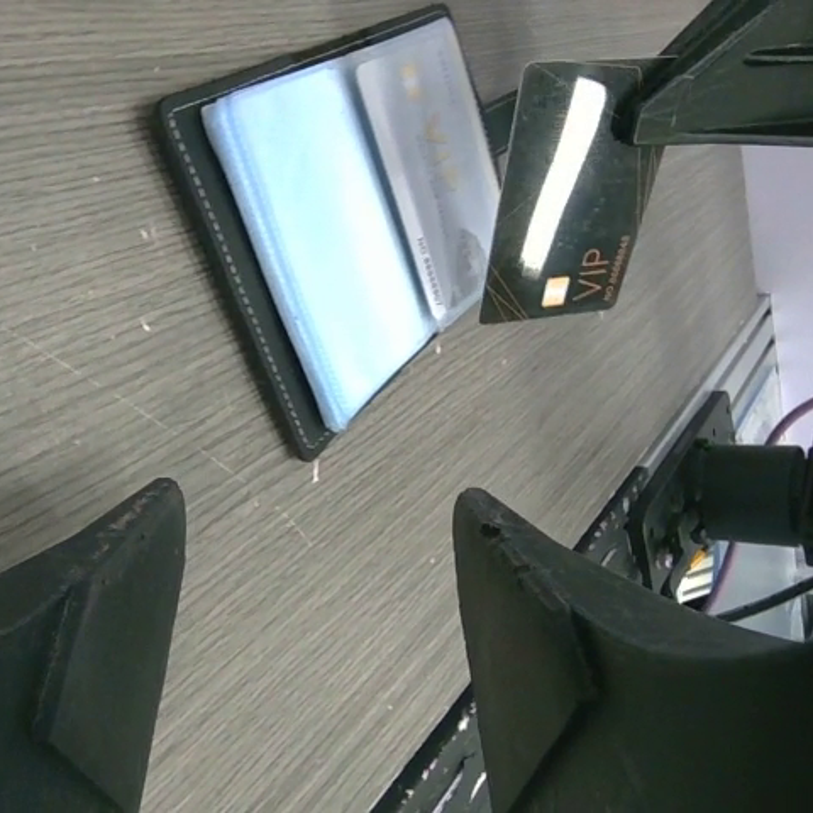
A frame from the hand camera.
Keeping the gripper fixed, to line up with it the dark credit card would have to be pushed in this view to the left.
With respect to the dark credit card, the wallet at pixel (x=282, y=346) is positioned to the left in the frame.
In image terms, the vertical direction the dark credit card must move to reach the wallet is down.
